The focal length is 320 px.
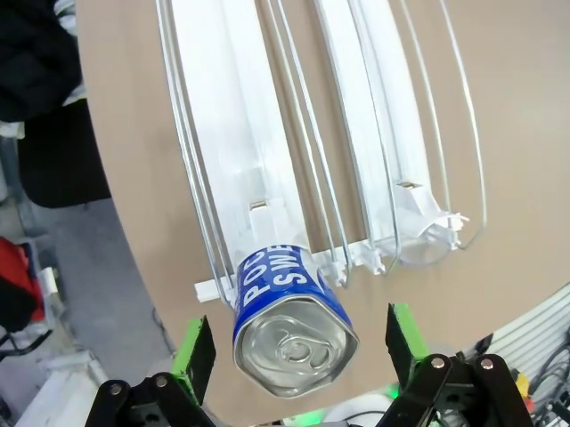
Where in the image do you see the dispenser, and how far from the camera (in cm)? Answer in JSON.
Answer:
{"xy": [268, 133], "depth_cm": 23.7}

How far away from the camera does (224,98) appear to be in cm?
22.8

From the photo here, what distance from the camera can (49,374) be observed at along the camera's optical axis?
1184mm

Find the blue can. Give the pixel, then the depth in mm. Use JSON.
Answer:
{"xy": [289, 325], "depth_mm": 127}

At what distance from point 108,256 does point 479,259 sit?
48.69 inches

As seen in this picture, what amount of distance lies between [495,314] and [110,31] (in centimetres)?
48.9

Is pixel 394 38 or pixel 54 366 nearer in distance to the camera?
pixel 394 38

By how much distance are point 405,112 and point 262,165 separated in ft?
0.421

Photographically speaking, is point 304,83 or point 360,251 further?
point 360,251

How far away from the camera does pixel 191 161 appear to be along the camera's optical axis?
0.240 meters

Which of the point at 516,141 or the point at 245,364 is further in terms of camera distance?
the point at 516,141

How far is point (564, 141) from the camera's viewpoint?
285mm

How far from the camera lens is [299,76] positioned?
234 mm

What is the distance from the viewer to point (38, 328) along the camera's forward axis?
974 mm

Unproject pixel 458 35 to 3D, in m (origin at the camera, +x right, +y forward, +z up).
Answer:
(0.163, 0.243, 0.190)

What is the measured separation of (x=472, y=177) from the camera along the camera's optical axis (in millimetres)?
276

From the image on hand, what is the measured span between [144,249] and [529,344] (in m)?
0.740

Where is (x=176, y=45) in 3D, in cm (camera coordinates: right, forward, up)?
(-9.0, 21.5, 14.6)

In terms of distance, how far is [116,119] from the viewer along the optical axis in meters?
0.223
